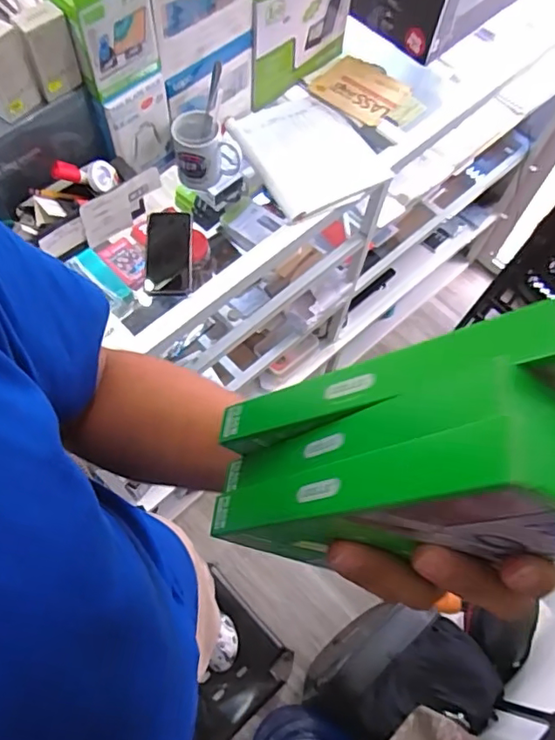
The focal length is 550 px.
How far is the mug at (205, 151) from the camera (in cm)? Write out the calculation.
Opposite edges: (204, 110), (204, 191)
Actual span: about 14.1 cm
Apparent span = 191 - 110 = 81 px
Distance = focal length * actual span / apparent span = 550 * 14.1 / 81 = 95.7 cm
